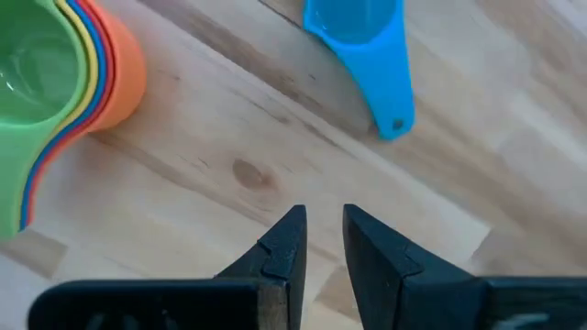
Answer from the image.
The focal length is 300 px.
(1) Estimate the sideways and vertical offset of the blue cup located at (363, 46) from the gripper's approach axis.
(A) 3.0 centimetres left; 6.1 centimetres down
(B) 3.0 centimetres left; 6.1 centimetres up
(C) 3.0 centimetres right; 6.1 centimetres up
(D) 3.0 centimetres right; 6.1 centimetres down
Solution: (C)
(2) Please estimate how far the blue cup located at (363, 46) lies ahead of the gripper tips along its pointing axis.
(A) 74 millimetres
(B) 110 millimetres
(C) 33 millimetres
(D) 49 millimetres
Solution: (B)
